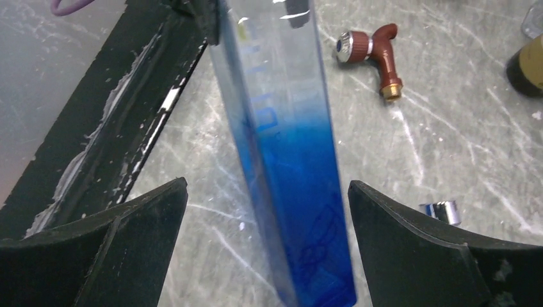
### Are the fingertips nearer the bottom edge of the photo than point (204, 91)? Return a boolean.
True.

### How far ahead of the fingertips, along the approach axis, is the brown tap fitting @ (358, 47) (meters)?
About 0.231m, forward only.

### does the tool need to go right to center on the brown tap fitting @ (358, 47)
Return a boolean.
True

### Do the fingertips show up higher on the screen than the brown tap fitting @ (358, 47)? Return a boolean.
False.

